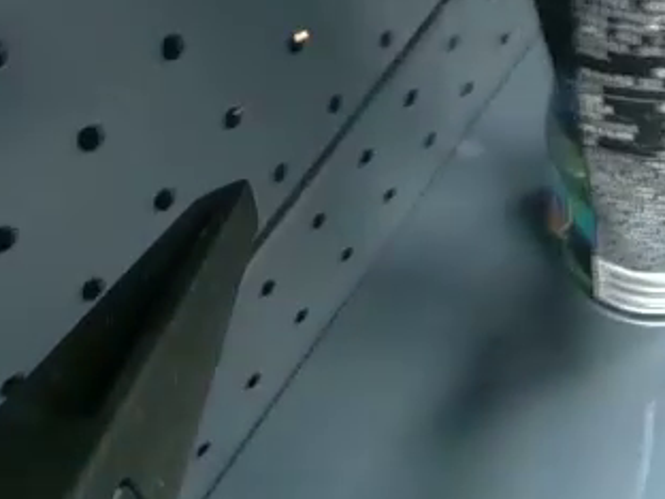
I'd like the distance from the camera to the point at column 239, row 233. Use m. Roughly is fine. 0.12 meters
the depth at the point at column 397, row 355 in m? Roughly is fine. 0.23 meters
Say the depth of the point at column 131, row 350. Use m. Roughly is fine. 0.09 meters
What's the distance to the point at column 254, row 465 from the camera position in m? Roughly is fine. 0.23 meters
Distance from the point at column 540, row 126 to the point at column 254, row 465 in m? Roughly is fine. 0.15 meters
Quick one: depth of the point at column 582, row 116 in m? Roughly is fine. 0.12 meters
